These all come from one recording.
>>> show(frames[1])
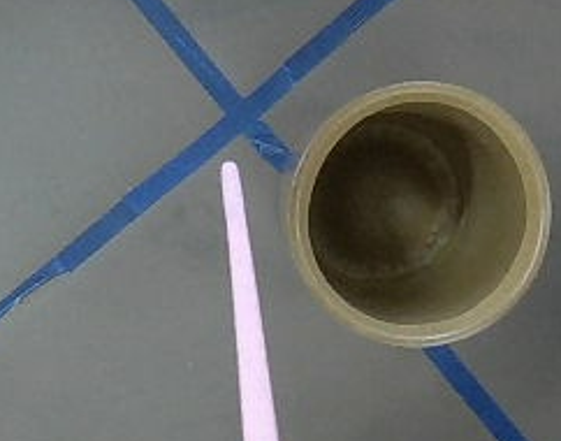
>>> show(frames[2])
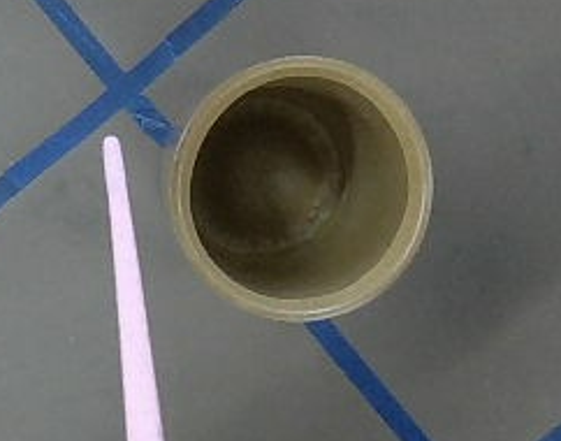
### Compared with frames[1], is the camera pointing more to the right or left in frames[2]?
right

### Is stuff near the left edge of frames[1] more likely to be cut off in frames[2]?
yes

